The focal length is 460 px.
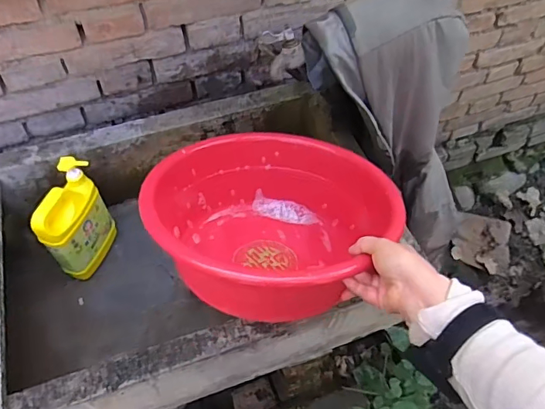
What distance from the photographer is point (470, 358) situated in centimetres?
38.8

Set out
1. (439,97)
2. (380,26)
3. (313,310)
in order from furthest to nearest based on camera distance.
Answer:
(439,97)
(380,26)
(313,310)

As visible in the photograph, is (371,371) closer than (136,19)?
No

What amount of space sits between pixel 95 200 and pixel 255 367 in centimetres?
46.3

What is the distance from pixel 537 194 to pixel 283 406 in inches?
48.22

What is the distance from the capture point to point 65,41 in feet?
2.885

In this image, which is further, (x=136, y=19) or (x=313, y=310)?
(x=136, y=19)

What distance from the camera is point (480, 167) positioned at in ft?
5.534

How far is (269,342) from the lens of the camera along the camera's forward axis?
73.5cm

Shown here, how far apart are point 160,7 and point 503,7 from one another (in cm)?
89.0

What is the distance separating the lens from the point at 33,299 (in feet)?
3.150

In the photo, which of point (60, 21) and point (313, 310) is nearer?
point (313, 310)

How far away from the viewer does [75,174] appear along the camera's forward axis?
2.919ft

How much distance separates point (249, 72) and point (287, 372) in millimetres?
698

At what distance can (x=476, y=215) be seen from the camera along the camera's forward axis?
5.354 feet

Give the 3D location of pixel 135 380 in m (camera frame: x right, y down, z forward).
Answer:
(-0.204, 0.262, 0.688)

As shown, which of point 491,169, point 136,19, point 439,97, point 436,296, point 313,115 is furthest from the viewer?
point 491,169

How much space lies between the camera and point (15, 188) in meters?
0.959

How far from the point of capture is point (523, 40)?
1.338 metres

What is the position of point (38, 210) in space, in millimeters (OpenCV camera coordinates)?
(-434, 10, 860)

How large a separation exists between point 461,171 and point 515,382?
1.462 meters

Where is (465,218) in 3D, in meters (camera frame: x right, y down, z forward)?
(0.674, 0.050, 1.620)

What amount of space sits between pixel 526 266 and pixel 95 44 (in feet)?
4.900
